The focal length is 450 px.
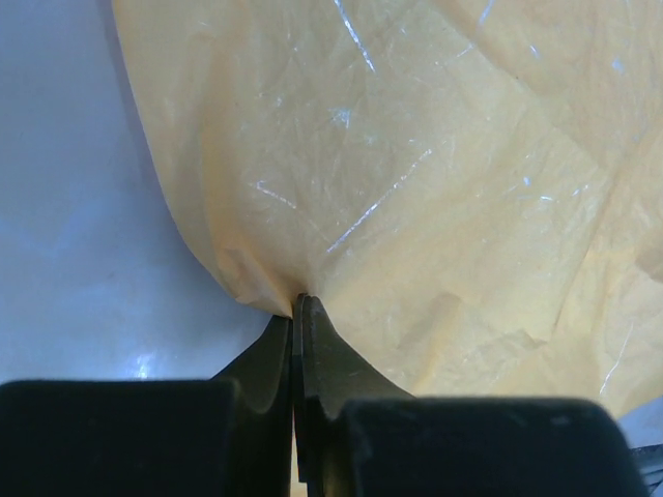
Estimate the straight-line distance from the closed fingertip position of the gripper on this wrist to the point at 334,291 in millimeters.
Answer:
14

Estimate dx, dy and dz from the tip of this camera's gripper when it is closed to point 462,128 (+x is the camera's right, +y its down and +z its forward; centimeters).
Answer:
(5.5, -6.0, 0.6)

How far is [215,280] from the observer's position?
0.431ft

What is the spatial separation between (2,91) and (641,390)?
0.43 metres

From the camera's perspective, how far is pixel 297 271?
5.67 inches

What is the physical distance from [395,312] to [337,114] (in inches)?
3.29

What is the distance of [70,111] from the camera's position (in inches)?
3.63

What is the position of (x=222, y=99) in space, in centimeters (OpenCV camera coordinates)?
(-2.7, -3.7, 11.0)

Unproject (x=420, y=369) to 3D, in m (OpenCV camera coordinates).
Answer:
(0.039, 0.054, 0.202)

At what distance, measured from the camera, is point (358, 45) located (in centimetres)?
12.2

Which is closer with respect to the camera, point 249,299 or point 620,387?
point 249,299

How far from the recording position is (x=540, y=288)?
224 millimetres

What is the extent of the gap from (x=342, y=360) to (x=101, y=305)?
7.0cm

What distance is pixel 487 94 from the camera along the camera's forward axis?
0.505 ft

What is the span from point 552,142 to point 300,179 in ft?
0.36

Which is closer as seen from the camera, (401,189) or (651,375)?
(401,189)

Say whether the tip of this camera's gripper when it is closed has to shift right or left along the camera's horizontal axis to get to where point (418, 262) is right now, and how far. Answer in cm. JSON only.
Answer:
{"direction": "right", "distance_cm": 4.3}

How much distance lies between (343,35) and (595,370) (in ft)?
0.93

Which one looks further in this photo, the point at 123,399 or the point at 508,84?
the point at 508,84

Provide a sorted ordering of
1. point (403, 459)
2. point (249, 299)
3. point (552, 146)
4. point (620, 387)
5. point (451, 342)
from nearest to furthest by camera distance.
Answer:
point (403, 459) < point (249, 299) < point (552, 146) < point (451, 342) < point (620, 387)

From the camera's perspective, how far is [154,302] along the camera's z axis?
12.5cm

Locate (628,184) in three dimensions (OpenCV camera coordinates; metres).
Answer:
(0.141, -0.030, 0.221)

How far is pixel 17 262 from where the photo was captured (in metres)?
0.10

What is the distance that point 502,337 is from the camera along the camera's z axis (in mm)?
229

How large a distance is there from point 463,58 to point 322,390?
0.12 metres

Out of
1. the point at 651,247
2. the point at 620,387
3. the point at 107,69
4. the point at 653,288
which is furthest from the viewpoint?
the point at 620,387

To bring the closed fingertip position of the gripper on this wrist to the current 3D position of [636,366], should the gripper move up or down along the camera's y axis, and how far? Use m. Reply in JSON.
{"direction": "down", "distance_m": 0.064}
